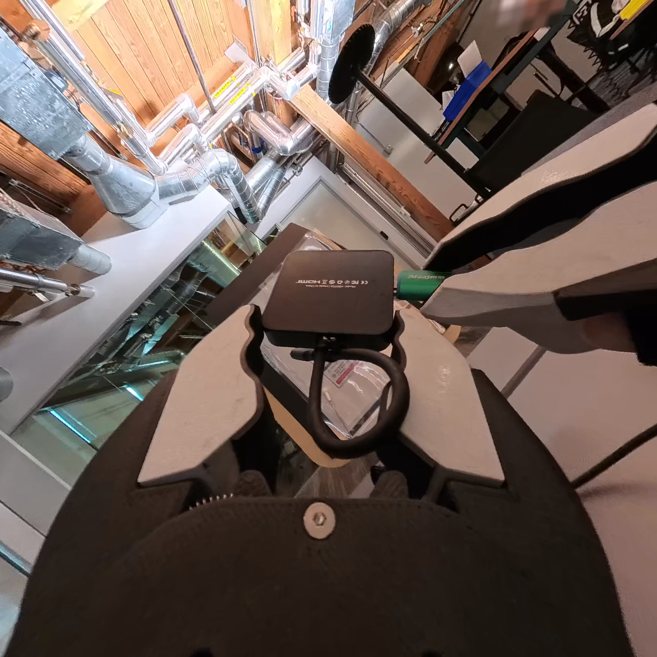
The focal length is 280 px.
- From the camera, how far is the surface at (272, 159)? A rough figure will do. Tell me briefly.
- 333 cm, roughly.
- What's the depth of the surface at (348, 84) in this frame? A rough figure will do. Tell me briefly.
- Roughly 176 cm from the viewpoint.
- Of the two, the surface at (512, 327) and the surface at (85, 212), which one is farther back? Answer in a sentence.
- The surface at (85, 212) is further.
- How far away from the viewer does the surface at (0, 242) sit? A rough figure will do. Tell me briefly.
- Around 166 cm.
- Range to the surface at (59, 442)? A rough figure will do. Tell me briefly.
- Roughly 272 cm.
- depth of the surface at (277, 64)
A rough figure will do. Tell me briefly.
- Roughly 258 cm.
